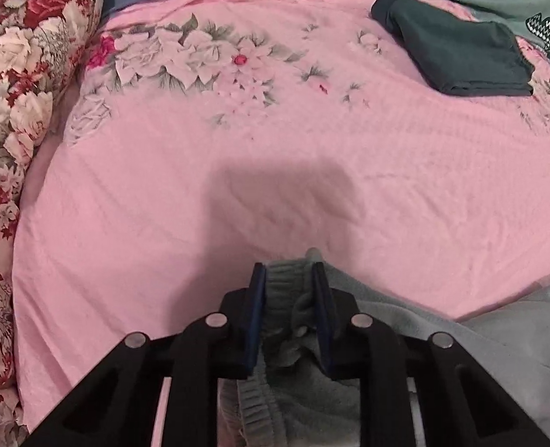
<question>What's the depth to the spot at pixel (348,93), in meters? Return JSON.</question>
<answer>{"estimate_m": 0.211}</answer>
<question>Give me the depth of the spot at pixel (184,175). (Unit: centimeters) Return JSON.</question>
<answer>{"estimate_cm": 18.1}</answer>
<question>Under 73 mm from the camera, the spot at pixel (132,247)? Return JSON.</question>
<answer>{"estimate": false}</answer>
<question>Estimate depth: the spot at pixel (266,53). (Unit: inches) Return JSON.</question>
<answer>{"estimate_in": 9.1}</answer>
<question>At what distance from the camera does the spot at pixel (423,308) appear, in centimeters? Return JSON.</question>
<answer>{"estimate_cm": 14.6}</answer>
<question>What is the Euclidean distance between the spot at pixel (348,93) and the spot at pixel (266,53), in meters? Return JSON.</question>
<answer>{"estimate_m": 0.094}</answer>
